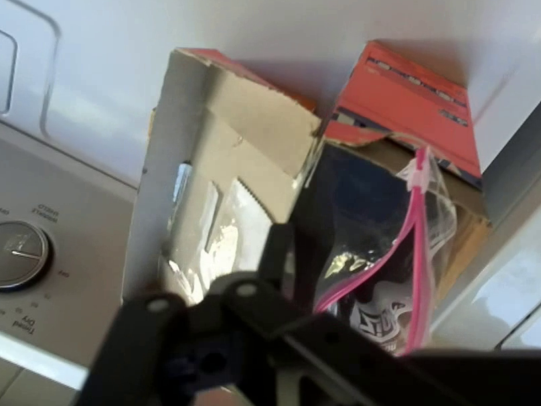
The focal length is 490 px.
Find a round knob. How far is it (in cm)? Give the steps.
Pixel: (7, 251)
Endpoints: (7, 221), (7, 289)
Size in pixels = 289 - 221 = 68 px
Real size ≈ 6.5 cm
Depth = focal length · real size / size in pixels = 490 · 6.5 / 68 = 46.8 cm
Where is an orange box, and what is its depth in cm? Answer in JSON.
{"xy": [397, 98], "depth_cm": 34.3}
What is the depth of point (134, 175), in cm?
53.8
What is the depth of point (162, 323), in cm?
10.1
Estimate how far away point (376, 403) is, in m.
0.073
